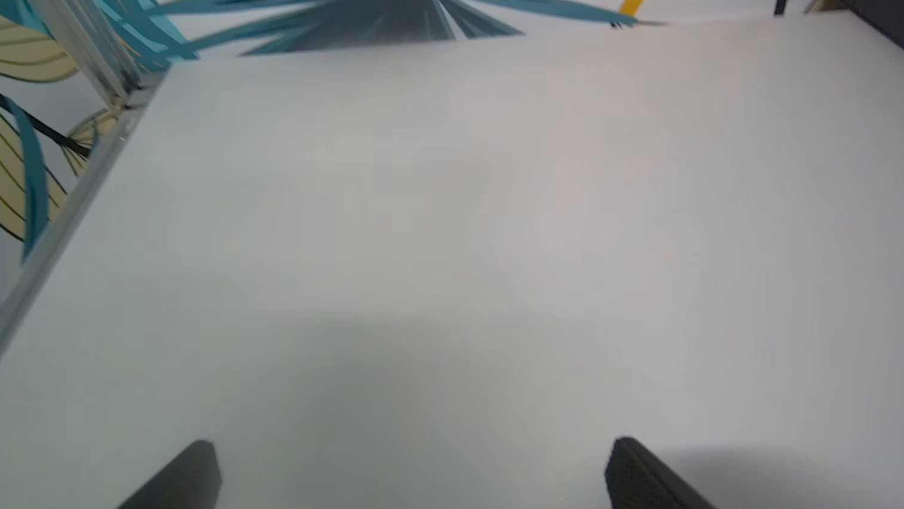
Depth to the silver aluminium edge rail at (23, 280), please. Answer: 28.0 centimetres
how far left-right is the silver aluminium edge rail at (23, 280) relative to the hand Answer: 27.0 centimetres to the left
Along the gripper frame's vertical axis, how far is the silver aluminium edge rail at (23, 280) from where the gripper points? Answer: 7.0 centimetres down
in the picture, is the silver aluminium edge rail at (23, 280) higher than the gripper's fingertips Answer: yes
